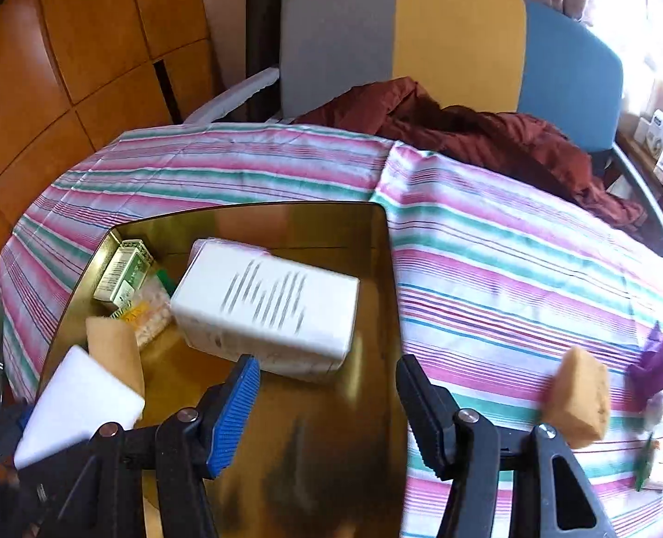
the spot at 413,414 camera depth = 0.088 m
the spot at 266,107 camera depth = 0.891 m
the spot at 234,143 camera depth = 0.397 m
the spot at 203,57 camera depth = 0.930 m
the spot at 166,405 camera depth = 0.173 m
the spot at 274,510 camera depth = 0.129 m
